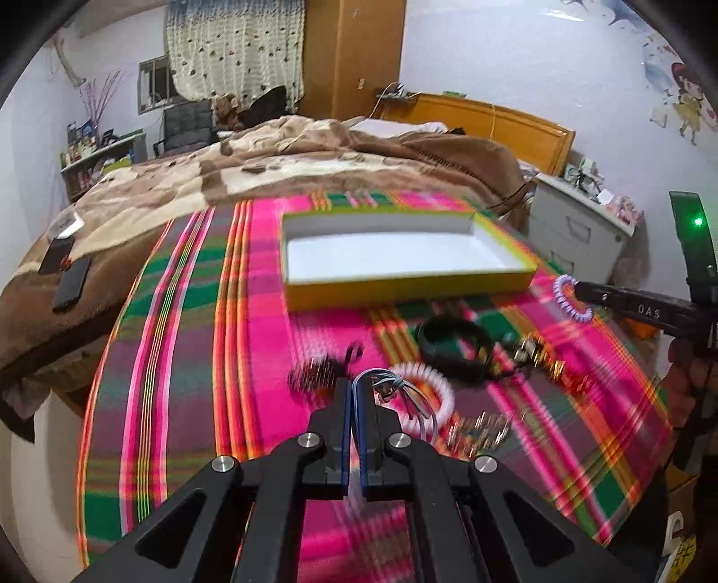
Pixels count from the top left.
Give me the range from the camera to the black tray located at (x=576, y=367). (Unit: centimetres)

There isn't a black tray in this view.

Does this frame include the plaid bed cover? True or false?

true

